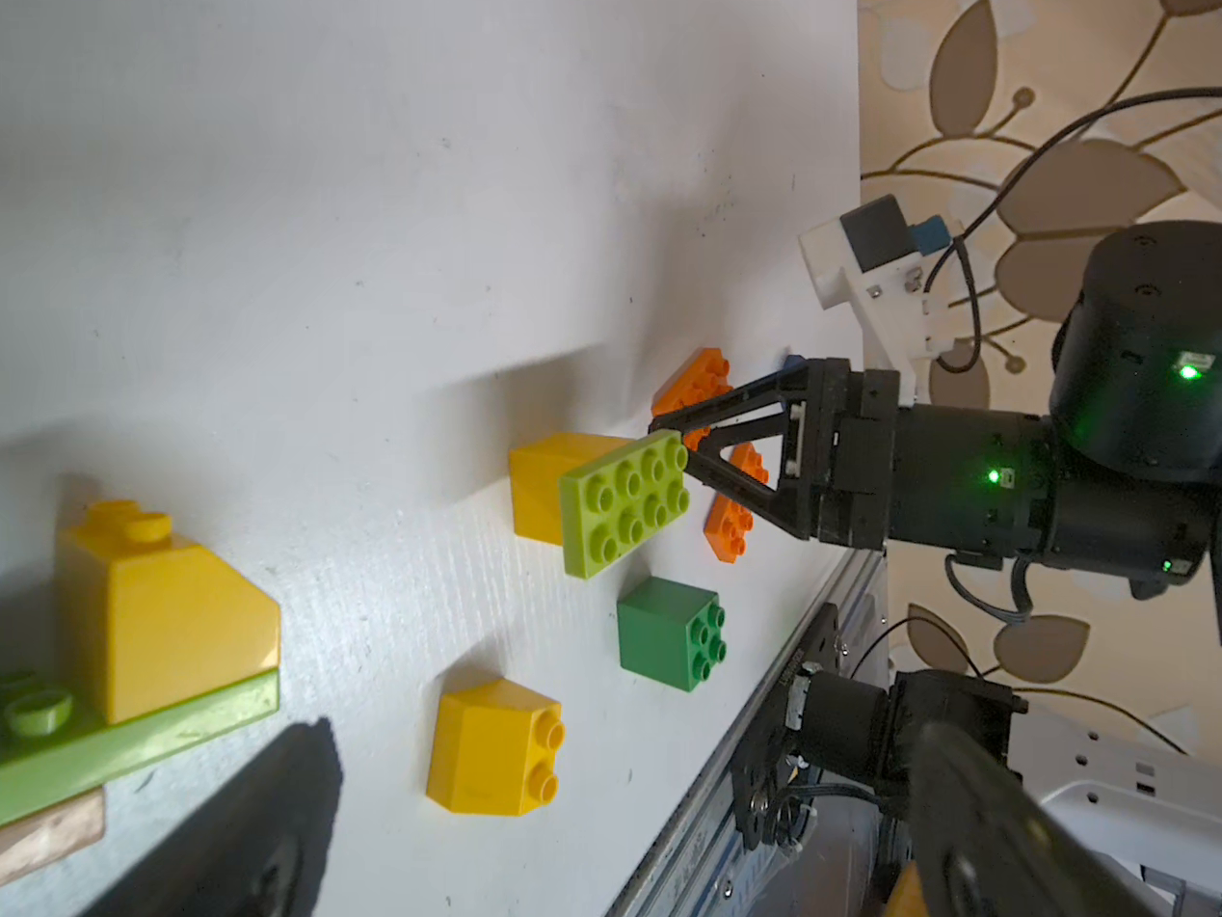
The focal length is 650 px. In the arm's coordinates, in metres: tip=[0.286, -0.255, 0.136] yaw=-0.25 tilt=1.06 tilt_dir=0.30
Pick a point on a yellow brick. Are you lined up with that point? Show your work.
Yellow brick: pixel (167, 625)
Where the gripper would land, going straight down: (295, 637)
Offset right in the image ≈ -0.024 m
Offset up in the image ≈ 0.010 m
Image right, in the arm's axes = (cos(yaw), sin(yaw)) = (cos(-0.25), sin(-0.25)) = (0.969, -0.247)
Image up, in the arm's axes = (-sin(yaw), cos(yaw)) = (0.247, 0.969)
Move = offset right × image right + offset up × image up = -0.024 × (0.969, -0.247) + 0.010 × (0.247, 0.969) = (-0.021, 0.016) m
Target = tip + move = (0.286, -0.255) + (-0.021, 0.016) = (0.265, -0.239) m
Distance to move = √((-0.021)² + 0.016²) = 0.026 m
Lined up (within 0.02 m)? 0.026 ≥ 0.02, so no
